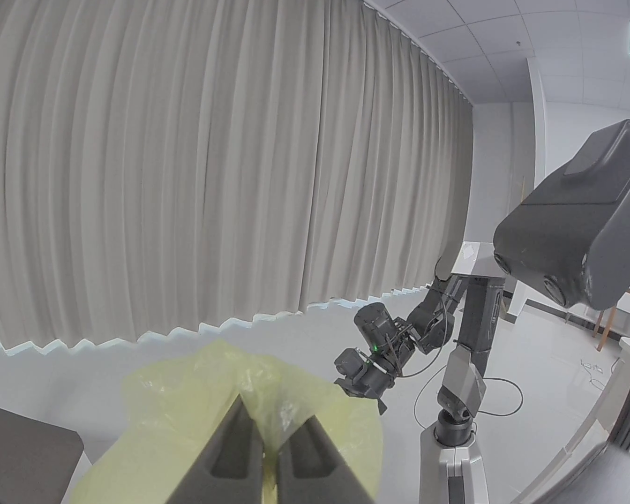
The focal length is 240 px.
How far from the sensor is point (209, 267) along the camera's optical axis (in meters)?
1.354

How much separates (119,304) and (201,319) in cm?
52.2

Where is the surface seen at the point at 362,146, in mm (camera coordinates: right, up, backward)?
(407, 850, -1903)

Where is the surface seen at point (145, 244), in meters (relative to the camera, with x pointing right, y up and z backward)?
(-0.912, 0.048, -1.107)

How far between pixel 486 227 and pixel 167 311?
3789 millimetres

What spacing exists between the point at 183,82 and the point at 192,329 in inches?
58.26

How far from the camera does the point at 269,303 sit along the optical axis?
5.626 feet

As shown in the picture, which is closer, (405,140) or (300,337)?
(300,337)

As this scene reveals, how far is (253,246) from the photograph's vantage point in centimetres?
149.7

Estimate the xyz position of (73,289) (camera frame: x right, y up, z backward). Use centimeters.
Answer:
(-127.7, -20.6, -88.3)

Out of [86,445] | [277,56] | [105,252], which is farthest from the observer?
[277,56]

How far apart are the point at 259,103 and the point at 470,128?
3.209 metres

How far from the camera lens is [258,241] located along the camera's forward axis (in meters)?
1.505

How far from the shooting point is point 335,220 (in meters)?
1.878

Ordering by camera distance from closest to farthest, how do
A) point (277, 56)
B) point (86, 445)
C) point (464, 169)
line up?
point (86, 445) < point (277, 56) < point (464, 169)

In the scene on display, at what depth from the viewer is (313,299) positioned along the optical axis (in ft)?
6.415

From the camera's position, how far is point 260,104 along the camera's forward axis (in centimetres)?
131.2

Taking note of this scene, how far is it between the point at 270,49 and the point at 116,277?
1.663 m

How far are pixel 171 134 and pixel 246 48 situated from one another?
72.8 centimetres

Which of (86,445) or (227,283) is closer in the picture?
(86,445)

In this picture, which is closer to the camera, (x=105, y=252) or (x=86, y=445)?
(x=86, y=445)

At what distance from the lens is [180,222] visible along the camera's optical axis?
3.898ft

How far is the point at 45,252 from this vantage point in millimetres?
737
